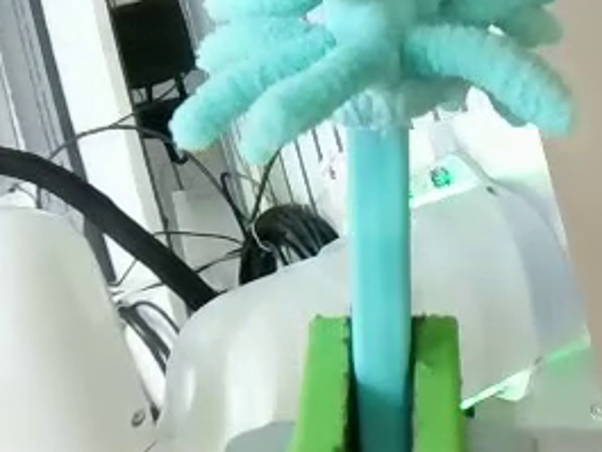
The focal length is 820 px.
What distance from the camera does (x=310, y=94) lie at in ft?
0.340

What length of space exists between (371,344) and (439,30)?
0.171 feet

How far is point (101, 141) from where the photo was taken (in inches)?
33.00

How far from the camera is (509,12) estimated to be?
0.106 metres

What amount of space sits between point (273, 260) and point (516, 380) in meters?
0.320

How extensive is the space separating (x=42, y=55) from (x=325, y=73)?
0.845 metres

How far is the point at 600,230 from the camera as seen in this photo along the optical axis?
0.350 m

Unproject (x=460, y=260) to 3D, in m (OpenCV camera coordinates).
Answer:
(0.099, 0.022, 0.504)

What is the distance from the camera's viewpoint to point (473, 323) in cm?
50.2

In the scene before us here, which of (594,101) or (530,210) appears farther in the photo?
(530,210)

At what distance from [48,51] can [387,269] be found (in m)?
0.841

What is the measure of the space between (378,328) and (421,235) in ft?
1.266

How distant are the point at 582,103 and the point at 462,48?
0.850ft

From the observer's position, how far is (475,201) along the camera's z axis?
1.763 feet

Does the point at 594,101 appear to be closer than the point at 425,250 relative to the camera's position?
Yes

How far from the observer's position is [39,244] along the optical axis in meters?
0.370

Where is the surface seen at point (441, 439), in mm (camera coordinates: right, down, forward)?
(20, 31, 114)

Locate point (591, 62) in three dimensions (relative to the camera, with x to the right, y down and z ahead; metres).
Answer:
(0.124, -0.069, 0.330)

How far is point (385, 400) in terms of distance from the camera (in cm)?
13.2

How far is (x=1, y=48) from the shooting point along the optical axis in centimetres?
98.2
